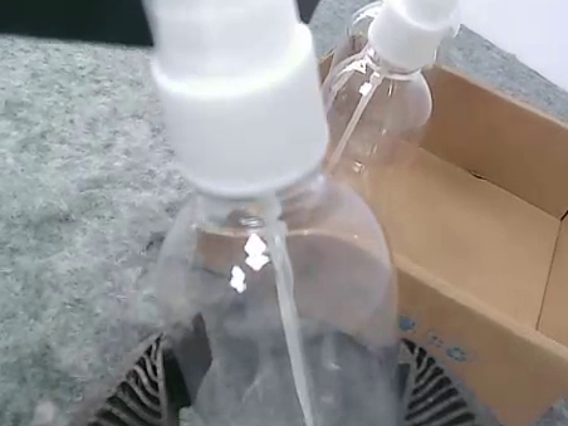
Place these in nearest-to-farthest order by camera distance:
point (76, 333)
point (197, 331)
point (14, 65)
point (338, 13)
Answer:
point (197, 331) → point (76, 333) → point (14, 65) → point (338, 13)

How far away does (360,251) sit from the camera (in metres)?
0.098

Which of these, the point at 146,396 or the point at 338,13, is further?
the point at 338,13

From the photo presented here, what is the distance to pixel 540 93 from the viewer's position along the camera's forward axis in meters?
0.435

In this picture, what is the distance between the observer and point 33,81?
1.017 ft

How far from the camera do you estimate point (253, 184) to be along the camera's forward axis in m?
0.089

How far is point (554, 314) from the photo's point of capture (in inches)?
9.83

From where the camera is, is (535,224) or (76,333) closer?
(76,333)

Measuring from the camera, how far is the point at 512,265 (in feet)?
0.948

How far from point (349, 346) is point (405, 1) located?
4.65 inches

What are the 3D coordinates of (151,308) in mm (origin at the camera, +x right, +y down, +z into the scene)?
(-53, 38, 228)

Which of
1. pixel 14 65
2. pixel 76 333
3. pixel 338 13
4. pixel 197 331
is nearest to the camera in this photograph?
pixel 197 331

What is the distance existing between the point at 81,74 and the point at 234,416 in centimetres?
26.2

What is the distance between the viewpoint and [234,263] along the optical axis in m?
0.093

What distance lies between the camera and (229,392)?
0.107 meters

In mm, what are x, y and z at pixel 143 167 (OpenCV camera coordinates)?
(-68, -22, 282)

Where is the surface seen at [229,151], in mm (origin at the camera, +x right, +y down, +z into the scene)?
(-8, -9, 83)

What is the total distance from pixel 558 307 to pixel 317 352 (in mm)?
194

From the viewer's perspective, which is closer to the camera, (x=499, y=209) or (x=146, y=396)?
(x=146, y=396)

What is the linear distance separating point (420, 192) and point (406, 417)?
0.747ft

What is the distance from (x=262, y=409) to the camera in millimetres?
106

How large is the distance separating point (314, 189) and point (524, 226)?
0.846ft
